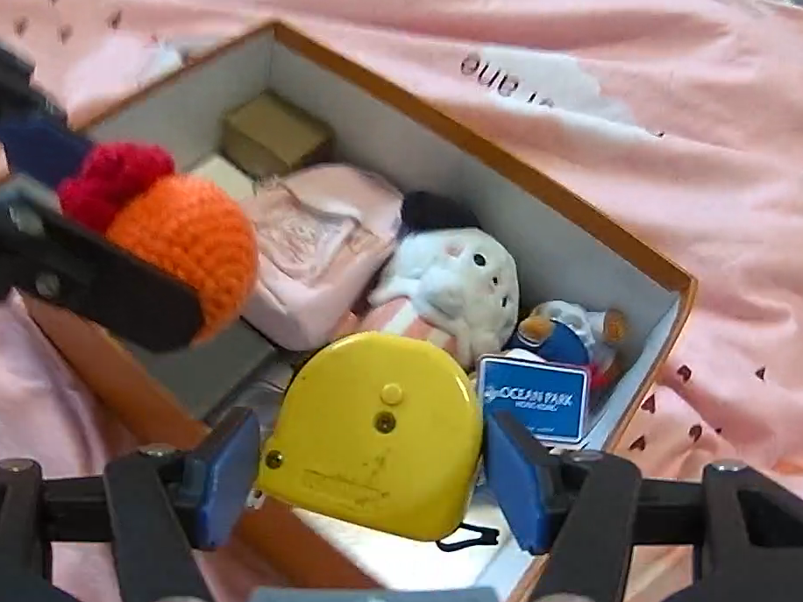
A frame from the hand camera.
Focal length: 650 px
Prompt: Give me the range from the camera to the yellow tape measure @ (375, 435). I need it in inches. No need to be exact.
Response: 5 in.

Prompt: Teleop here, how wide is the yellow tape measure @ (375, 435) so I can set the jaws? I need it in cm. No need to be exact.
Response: 4 cm.

